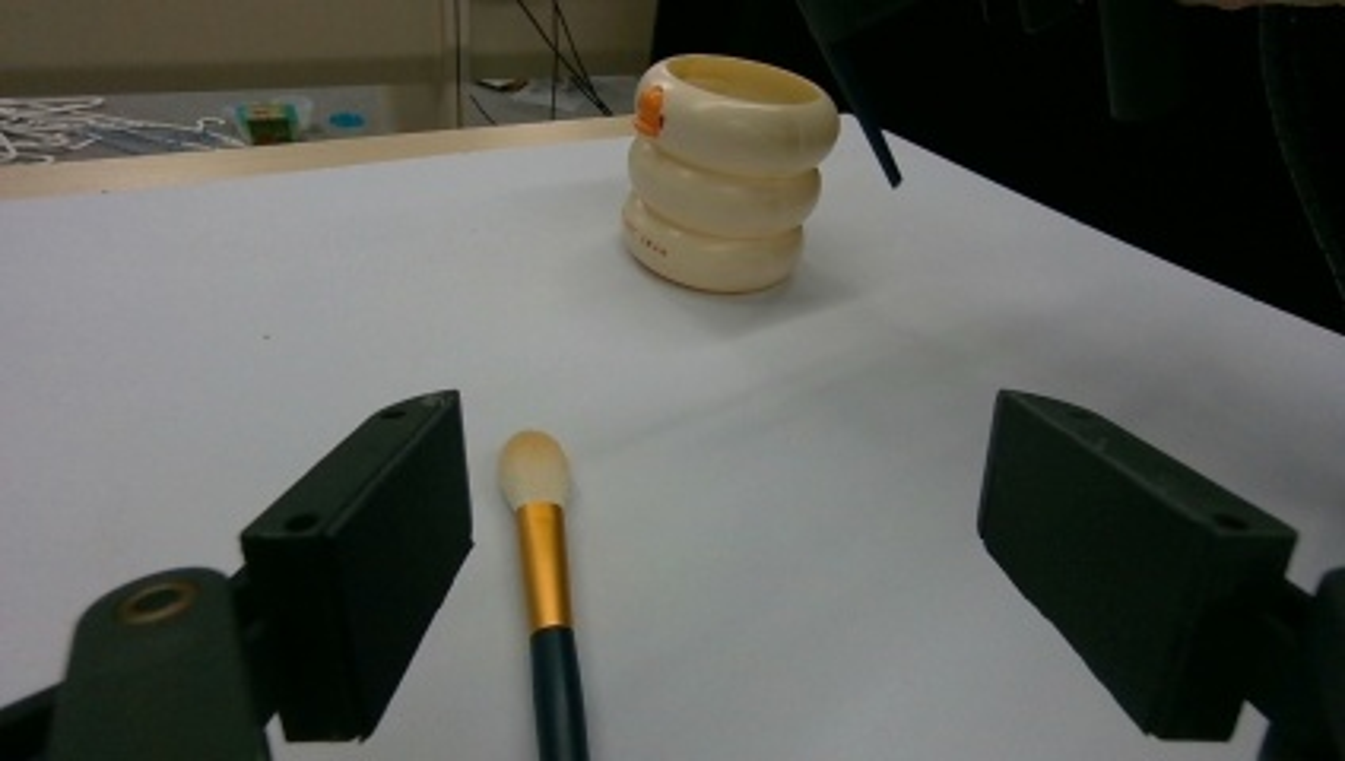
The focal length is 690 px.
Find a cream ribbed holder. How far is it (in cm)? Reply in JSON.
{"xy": [734, 118], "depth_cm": 30.8}
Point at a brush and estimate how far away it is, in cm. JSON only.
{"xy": [534, 467], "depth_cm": 23.6}
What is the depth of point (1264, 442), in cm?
34.5
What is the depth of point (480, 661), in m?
0.19
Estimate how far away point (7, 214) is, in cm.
32.8
